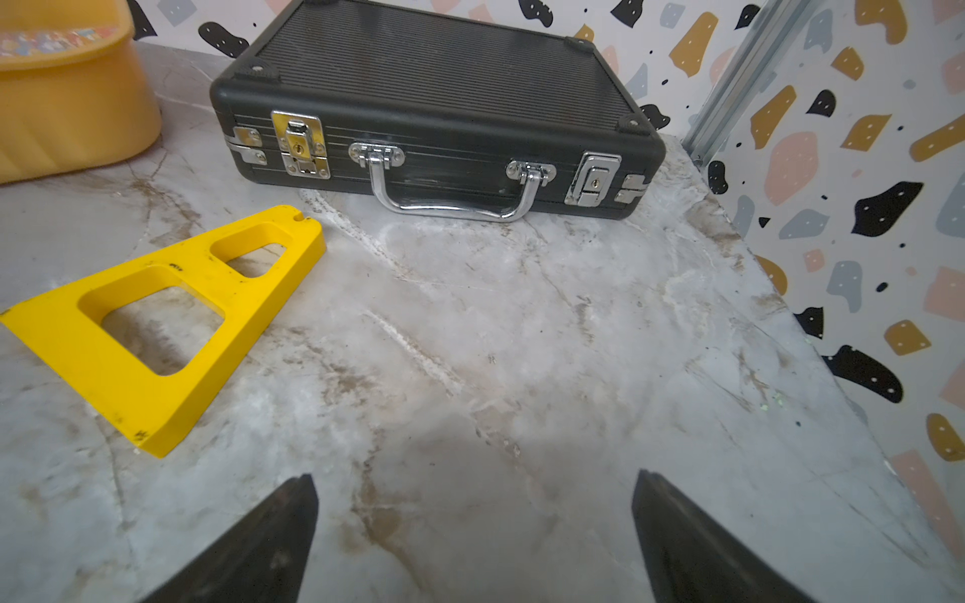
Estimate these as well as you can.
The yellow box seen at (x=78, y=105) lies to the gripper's left.
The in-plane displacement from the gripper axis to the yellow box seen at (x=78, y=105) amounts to 23.4 centimeters to the left and 9.5 centimeters up.
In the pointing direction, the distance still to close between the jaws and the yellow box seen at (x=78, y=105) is 15.9 centimeters.
